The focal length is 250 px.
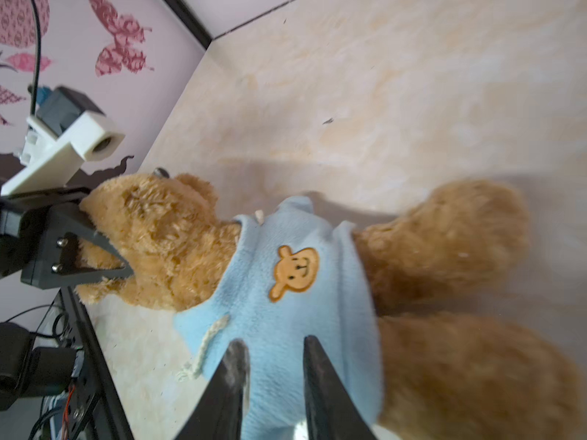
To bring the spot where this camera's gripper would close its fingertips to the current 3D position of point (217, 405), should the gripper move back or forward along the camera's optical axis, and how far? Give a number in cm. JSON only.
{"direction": "back", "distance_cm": 3.3}

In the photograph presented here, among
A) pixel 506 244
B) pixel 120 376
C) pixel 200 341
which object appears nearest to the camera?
pixel 506 244

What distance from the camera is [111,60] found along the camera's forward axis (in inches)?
22.52

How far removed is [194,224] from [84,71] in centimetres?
65.3

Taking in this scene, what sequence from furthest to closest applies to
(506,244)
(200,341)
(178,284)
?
(178,284) → (200,341) → (506,244)

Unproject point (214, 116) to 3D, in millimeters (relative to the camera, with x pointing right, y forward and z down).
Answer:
(-162, 482, -198)

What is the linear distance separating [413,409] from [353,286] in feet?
0.180

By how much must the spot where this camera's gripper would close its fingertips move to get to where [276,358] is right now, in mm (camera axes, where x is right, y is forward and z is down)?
(1, 33, 20)

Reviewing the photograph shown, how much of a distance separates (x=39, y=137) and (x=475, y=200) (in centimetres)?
29.3

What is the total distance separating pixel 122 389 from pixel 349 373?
354 mm

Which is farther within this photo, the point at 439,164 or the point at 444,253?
the point at 439,164

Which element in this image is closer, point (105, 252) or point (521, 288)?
point (521, 288)

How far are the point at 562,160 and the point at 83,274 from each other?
0.358m

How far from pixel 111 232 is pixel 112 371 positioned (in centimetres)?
28.8

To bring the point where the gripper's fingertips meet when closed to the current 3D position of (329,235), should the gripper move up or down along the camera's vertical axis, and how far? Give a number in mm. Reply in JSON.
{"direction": "up", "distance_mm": 37}

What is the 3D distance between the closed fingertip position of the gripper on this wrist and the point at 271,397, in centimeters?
4.4

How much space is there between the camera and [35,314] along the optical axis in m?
0.564

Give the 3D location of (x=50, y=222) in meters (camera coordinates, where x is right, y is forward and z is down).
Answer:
(-0.187, 0.174, 0.002)

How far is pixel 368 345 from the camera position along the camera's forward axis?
12.4 cm

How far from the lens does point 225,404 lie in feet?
0.212

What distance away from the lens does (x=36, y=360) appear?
1.096 ft

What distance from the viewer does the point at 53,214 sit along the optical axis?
173mm

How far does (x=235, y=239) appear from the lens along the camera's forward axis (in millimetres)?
174

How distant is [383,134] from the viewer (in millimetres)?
255

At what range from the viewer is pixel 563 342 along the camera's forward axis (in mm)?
148

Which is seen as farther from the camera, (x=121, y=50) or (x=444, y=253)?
(x=121, y=50)

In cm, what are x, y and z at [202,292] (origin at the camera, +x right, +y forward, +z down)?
(-6.4, 16.8, 4.7)
